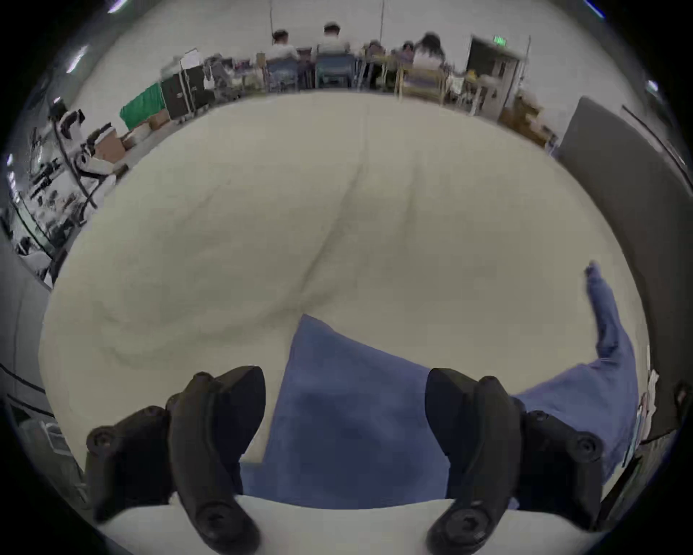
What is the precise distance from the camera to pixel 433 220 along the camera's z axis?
0.214m

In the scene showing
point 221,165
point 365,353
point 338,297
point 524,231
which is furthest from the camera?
point 221,165

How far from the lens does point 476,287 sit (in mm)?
171

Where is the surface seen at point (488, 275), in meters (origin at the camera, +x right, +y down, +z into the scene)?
(0.144, -0.003, 0.178)

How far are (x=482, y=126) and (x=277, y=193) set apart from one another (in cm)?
76.4

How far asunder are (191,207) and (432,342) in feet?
1.123

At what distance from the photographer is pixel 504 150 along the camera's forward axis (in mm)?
384

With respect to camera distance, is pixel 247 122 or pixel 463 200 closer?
pixel 463 200

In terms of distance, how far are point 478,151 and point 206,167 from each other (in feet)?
1.866

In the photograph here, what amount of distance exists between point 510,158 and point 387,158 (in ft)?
1.268

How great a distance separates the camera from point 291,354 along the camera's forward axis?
0.142m

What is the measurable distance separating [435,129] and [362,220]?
40.6 cm

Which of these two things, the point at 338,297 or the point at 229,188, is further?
the point at 229,188

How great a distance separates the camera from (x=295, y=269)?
178 mm

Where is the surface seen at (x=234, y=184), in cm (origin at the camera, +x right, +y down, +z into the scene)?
(-16.6, -14.0, 25.4)

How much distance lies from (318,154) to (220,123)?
1.765 feet

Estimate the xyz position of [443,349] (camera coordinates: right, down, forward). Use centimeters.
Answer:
(7.5, 5.5, 14.3)

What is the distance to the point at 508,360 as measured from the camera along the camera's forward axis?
13.4 cm

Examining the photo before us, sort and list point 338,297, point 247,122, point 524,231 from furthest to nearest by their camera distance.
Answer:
point 247,122 → point 524,231 → point 338,297

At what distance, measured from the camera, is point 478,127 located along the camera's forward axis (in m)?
0.479

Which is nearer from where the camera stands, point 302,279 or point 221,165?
point 302,279

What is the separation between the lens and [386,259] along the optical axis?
0.185 m

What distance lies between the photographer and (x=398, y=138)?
333mm
